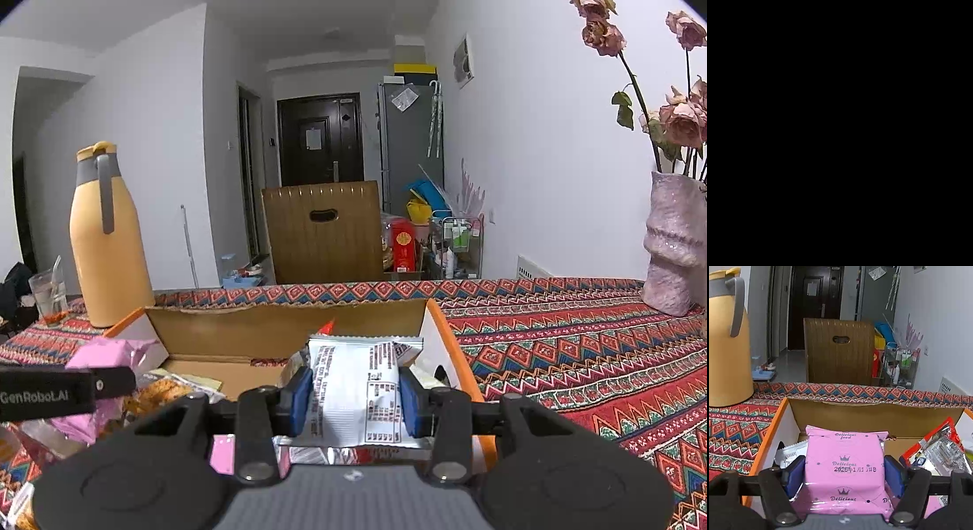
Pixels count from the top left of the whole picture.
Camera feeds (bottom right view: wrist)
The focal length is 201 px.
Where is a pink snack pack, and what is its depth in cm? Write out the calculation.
Location: (845, 468)
Edges: (805, 469), (884, 475)
Size in pixels = √((884 − 805)² + (475 − 469)²) = 79 px
Actual size ≈ 5.6 cm
Distance = focal length × actual size / size in pixels = 201 × 5.6 / 79 = 14.2 cm
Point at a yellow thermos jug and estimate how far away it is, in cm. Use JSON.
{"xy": [722, 344], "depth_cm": 33.7}
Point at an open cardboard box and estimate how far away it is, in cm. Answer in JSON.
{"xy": [875, 416], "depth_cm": 32.7}
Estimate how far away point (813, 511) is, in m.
0.122
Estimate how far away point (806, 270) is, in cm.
363.3
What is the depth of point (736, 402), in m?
0.407
